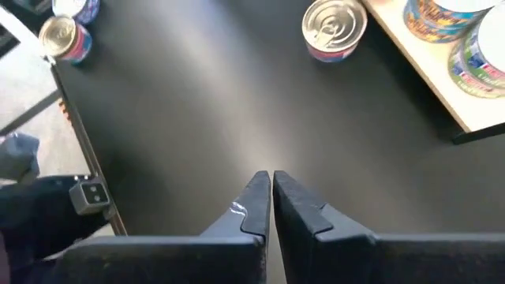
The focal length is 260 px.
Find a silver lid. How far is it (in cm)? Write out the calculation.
Pixel: (57, 35)
Endpoints: (50, 55), (63, 16)
Size in the image = √((63 − 50)² + (55 − 16)²) = 41 px
Actual size ≈ 8.2 cm
Distance from the camera = focal length × actual size ÷ size in the image = 260 × 8.2 ÷ 41 = 52.0 cm
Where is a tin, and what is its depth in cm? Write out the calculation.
Pixel: (335, 20)
Endpoints: (302, 31), (364, 31)
Size in the image = 364 − 302 = 62 px
Actual size ≈ 8.2 cm
Distance from the camera = focal length × actual size ÷ size in the image = 260 × 8.2 ÷ 62 = 34.4 cm
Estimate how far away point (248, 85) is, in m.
0.421
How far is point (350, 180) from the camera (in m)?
0.359
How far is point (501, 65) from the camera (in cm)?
24.4
